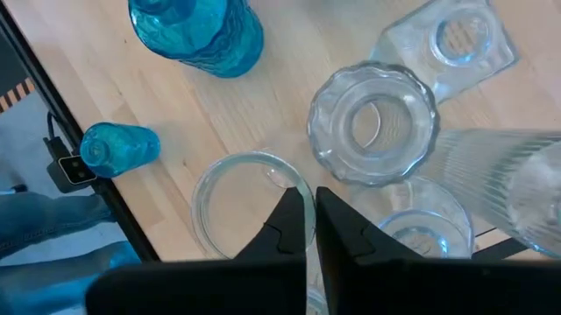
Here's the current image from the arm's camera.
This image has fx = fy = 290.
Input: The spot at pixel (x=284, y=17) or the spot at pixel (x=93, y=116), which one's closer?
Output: the spot at pixel (x=284, y=17)
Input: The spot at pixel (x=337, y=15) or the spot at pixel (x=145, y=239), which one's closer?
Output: the spot at pixel (x=337, y=15)
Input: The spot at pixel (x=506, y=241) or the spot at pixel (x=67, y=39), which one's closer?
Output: the spot at pixel (x=506, y=241)
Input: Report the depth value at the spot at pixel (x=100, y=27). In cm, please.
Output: ~41.9 centimetres
